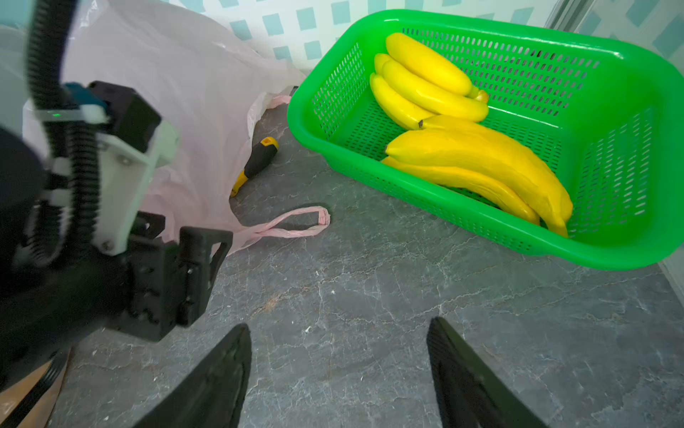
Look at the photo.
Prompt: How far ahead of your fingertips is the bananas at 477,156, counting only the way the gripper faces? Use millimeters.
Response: 186

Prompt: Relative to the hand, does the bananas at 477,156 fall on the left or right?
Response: right

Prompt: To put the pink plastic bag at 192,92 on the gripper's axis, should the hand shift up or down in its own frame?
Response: up

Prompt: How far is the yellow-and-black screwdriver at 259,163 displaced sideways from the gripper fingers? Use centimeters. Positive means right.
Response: -12.5

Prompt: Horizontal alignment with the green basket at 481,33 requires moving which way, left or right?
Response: right

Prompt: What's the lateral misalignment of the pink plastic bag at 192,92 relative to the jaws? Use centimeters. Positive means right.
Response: -15.2

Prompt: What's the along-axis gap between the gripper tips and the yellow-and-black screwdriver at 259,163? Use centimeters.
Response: 30.3

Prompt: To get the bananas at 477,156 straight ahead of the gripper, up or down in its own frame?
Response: up

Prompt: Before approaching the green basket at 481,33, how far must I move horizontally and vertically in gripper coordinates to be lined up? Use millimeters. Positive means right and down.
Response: (192, -140)

